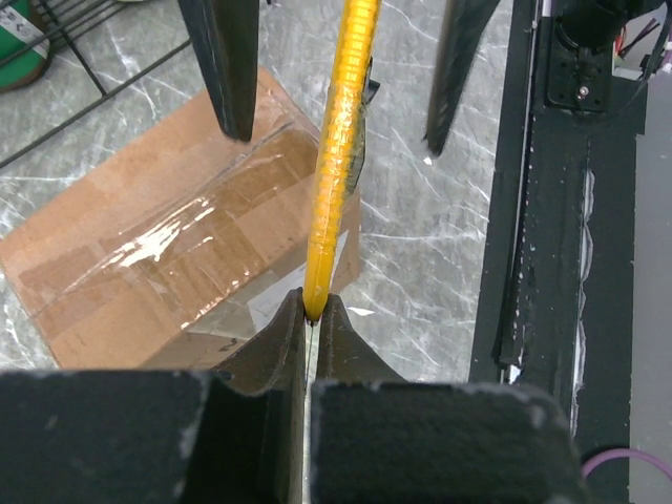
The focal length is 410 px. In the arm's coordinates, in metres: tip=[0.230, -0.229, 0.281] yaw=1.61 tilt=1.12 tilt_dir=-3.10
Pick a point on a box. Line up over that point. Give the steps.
Box: at (160, 263)
Spot straight below the gripper: (318, 303)
Error right in the image ≈ -0.080 m
Error up in the image ≈ 0.024 m
Image right, in the arm's axes = (cos(yaw), sin(yaw)) = (cos(1.61), sin(1.61)) = (-0.039, 0.999)
Image up, in the arm's axes = (-sin(yaw), cos(yaw)) = (-0.999, -0.039)
Move = error right × image right + error up × image up = -0.080 × (-0.039, 0.999) + 0.024 × (-0.999, -0.039) = (-0.021, -0.081) m
Target = tip + move = (0.230, -0.229) + (-0.021, -0.081) = (0.209, -0.310) m
Length of the move = √((-0.021)² + (-0.081)²) = 0.084 m
Lined up already (within 0.02 m)? 0.084 ≥ 0.02, so no
